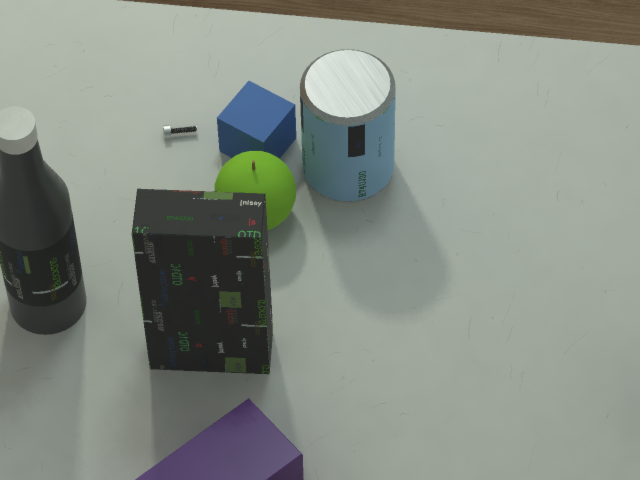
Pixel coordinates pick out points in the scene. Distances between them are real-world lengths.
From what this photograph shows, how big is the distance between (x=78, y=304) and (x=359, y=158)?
24.6 cm

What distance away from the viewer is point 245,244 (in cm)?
176.0

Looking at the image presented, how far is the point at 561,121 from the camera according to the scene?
2038 millimetres

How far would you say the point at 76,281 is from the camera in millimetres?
1898

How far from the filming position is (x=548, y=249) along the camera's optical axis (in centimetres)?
196.6

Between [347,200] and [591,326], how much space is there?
8.71 inches

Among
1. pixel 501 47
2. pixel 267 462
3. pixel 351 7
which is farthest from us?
pixel 351 7

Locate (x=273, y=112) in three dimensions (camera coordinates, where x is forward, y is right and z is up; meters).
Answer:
(1.990, -0.037, 0.102)

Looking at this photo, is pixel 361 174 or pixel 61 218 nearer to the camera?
pixel 61 218

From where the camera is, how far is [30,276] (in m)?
1.86

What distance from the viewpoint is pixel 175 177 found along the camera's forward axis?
79.18 inches

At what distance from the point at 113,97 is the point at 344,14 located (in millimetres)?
931

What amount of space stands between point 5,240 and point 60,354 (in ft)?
0.42

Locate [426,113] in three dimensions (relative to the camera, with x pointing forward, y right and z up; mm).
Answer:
(2044, 87, 104)

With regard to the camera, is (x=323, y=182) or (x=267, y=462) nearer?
(x=267, y=462)

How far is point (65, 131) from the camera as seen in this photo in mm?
2039

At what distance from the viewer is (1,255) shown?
1859 millimetres

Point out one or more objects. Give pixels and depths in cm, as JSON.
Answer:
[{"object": "bottle", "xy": [36, 232], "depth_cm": 181.5}, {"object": "box", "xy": [204, 280], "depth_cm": 180.1}]
